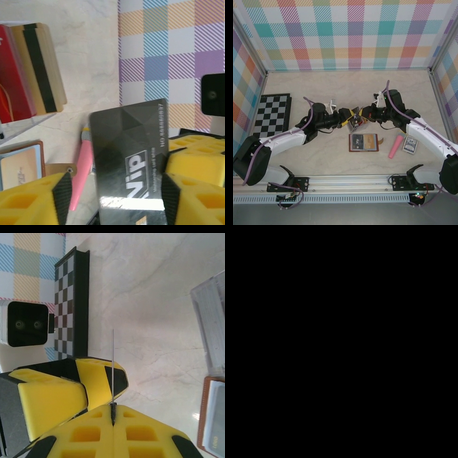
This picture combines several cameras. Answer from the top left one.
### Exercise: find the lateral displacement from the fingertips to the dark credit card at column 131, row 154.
Right 0.009 m

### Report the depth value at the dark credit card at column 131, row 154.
0.101 m

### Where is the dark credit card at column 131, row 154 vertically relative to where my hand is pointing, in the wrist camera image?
Up 0.007 m

